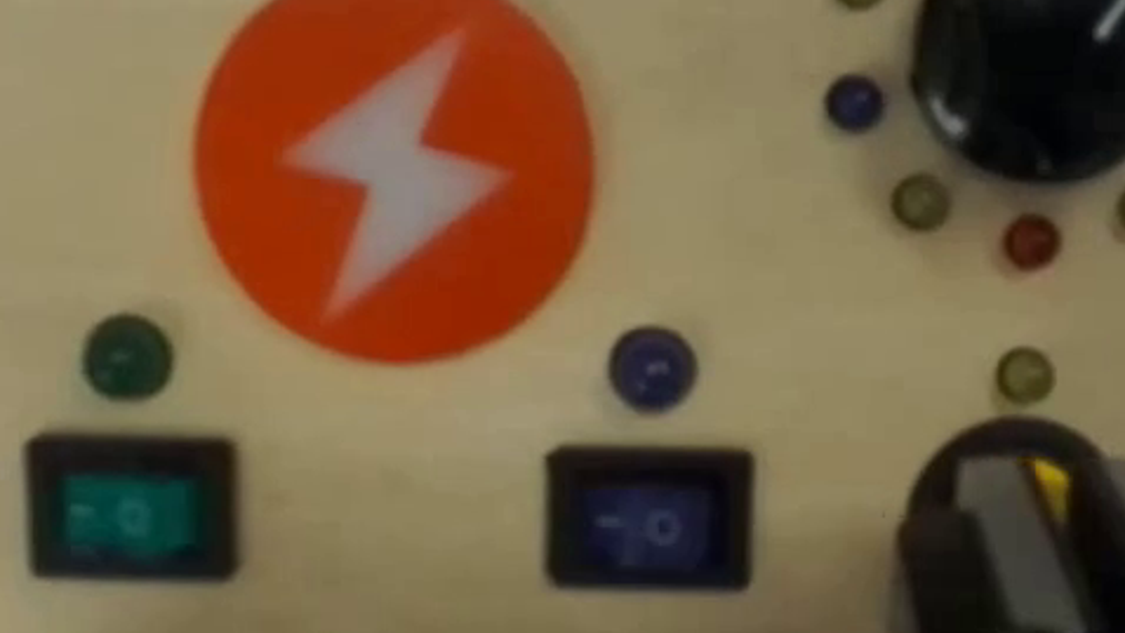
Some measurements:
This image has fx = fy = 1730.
Query: If the blue rocker switch at 648,523 were picked up and set down at the black knob at 1055,45, which way would it have moved across the image: left or right?
Result: right
Query: right or left: where does the blue rocker switch at 648,523 have to go to get to the wooden board at 31,140?
Result: left
Query: To reach the black knob at 1055,45, which vertical direction in the picture must the blue rocker switch at 648,523 travel?
Result: up
